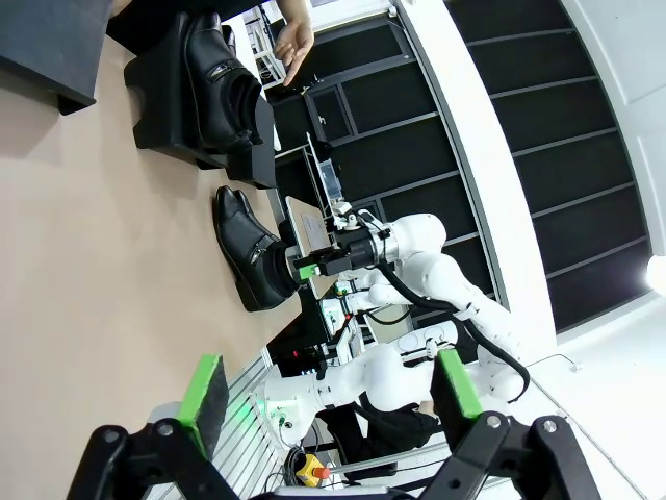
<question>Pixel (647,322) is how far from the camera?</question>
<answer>Pixel (647,322) sits about 3671 millimeters away.</answer>
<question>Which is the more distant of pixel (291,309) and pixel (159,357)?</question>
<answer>Pixel (291,309).</answer>
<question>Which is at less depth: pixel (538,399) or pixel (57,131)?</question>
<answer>The nearer one is pixel (57,131).</answer>
